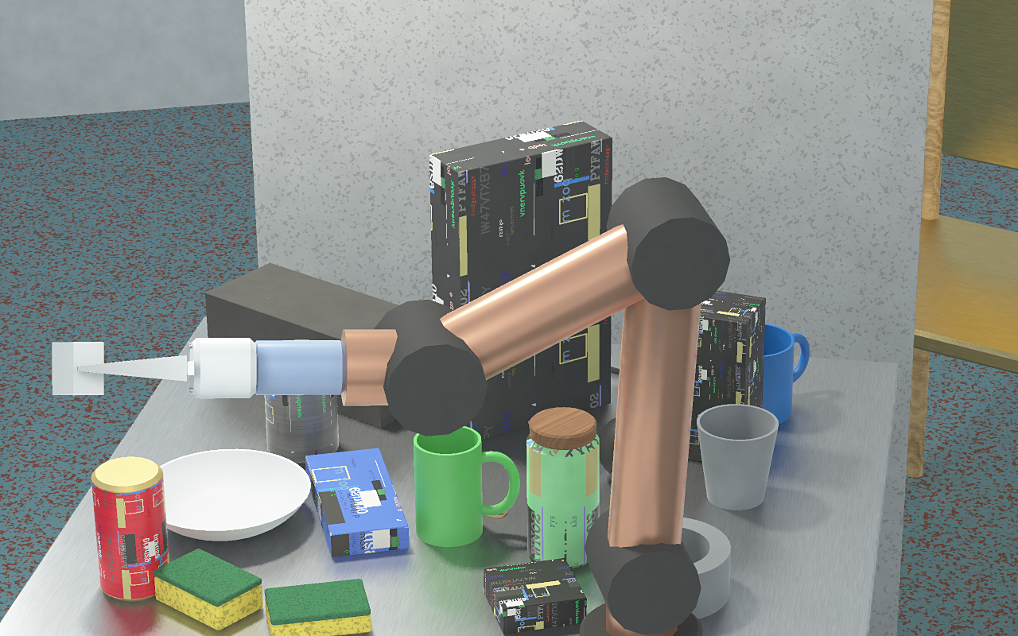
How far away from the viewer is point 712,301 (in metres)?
2.749

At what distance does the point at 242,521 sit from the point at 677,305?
61.9 cm

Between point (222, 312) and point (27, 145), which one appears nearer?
point (222, 312)

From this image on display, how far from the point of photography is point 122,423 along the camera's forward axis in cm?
469.2

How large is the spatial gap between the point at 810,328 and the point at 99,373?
1304 mm

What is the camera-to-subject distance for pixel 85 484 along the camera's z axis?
4491 mm

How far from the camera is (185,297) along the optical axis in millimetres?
5170

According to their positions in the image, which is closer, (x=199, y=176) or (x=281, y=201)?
(x=281, y=201)

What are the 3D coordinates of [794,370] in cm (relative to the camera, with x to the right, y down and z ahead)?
(30.5, 5.7, 291.5)

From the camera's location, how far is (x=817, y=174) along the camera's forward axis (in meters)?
3.207

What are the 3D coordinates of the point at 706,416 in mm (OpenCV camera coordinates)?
(196, 98, 2705)

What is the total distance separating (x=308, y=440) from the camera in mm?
2775

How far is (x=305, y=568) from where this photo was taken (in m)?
2.596

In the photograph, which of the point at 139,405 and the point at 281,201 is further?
the point at 139,405

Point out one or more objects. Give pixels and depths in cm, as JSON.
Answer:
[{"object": "can", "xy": [130, 526], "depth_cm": 250.5}, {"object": "box", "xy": [534, 595], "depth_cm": 249.2}]

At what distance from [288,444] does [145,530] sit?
29.5 cm

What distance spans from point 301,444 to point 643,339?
1.974 ft

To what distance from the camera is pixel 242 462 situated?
2741 millimetres
